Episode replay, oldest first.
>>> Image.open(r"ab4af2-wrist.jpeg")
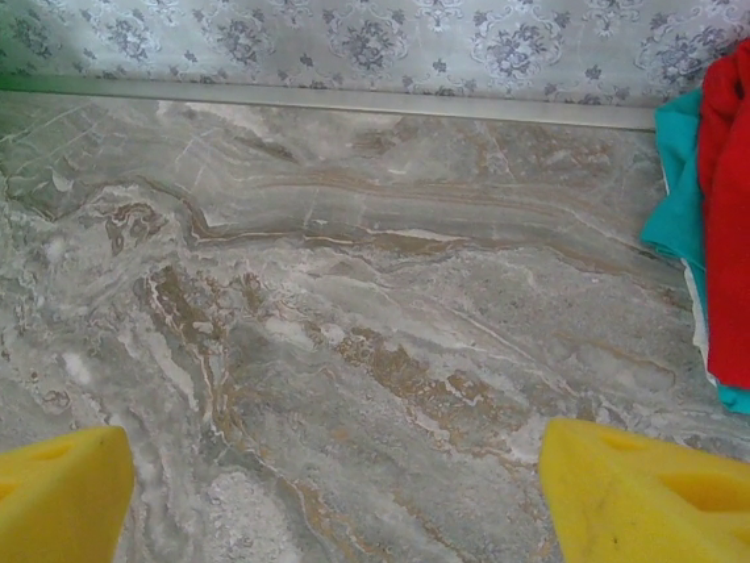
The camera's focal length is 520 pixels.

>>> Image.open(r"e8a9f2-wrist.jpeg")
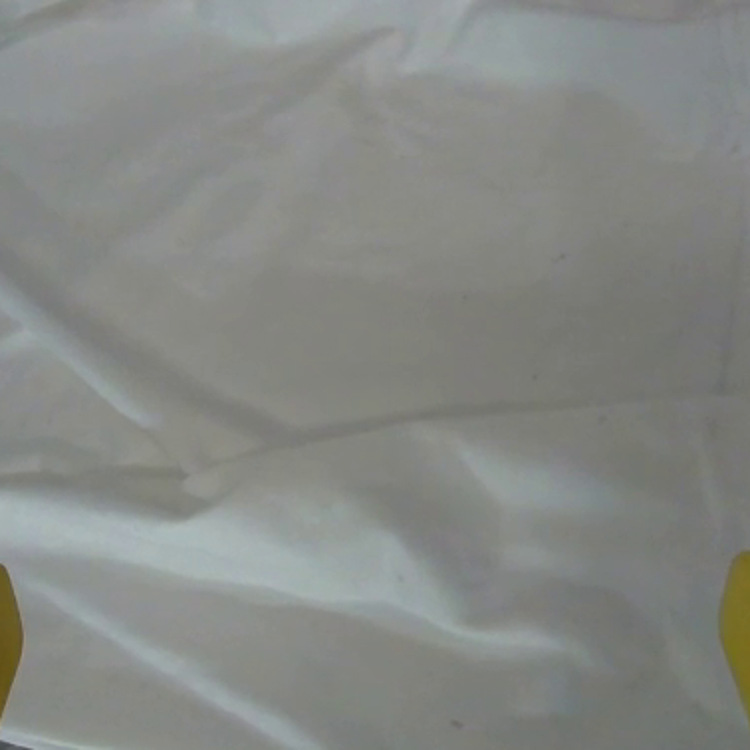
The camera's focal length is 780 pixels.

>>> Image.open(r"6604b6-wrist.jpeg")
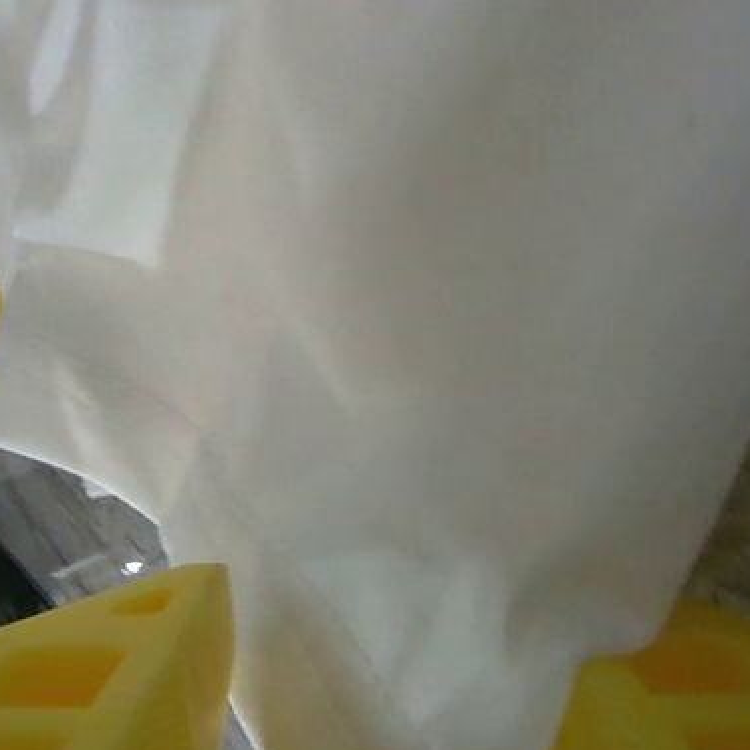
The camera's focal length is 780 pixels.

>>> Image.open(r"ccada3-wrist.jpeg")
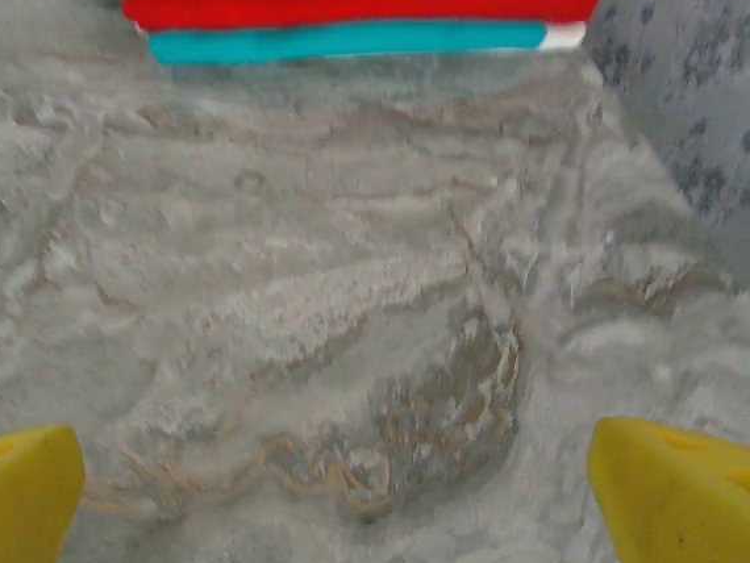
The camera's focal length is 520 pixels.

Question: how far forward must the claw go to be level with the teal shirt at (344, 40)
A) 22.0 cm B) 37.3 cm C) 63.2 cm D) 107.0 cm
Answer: A

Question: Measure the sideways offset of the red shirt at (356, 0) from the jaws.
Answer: 1.3 cm right

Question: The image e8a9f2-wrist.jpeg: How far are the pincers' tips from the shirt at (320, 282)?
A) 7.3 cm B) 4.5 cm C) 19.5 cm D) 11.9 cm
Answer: C

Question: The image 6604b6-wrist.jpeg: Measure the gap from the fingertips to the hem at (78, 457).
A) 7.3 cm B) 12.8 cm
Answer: A

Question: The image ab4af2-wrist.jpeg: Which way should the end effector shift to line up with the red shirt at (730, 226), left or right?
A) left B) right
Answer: B

